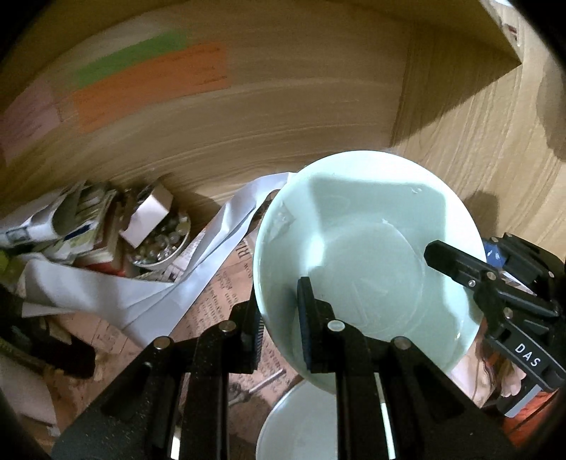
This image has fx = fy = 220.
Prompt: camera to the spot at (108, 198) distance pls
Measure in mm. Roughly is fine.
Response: 210 millimetres

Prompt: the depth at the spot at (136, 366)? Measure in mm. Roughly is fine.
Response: 50 millimetres

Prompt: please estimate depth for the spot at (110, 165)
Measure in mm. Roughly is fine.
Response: 221 millimetres

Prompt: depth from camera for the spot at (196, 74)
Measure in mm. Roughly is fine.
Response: 197 millimetres

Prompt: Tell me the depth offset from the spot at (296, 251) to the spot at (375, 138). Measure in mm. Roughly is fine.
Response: 243 millimetres

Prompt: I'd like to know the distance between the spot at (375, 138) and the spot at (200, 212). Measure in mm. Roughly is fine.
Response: 351 millimetres

